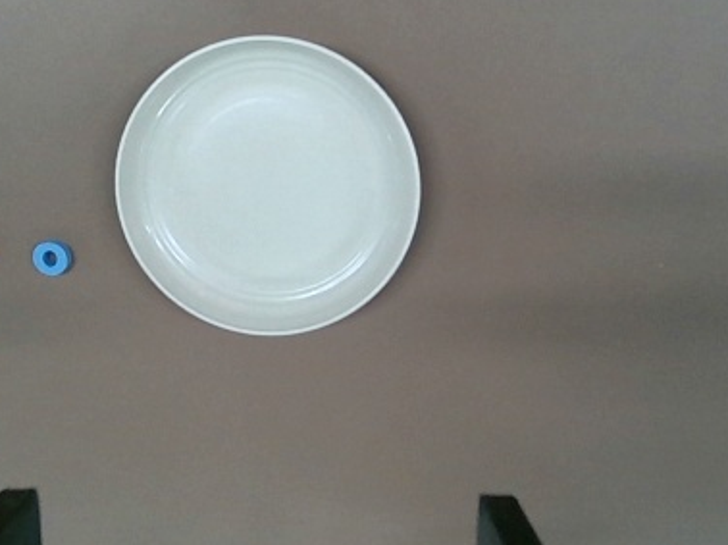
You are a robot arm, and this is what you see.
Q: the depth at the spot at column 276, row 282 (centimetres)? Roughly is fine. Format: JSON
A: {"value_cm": 52}
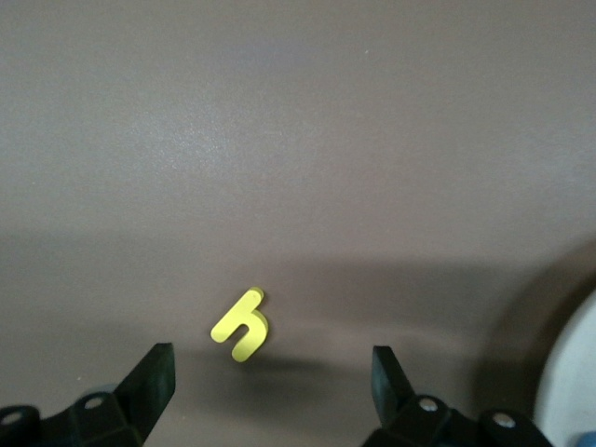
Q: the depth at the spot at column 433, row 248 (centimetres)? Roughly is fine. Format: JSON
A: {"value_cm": 18}
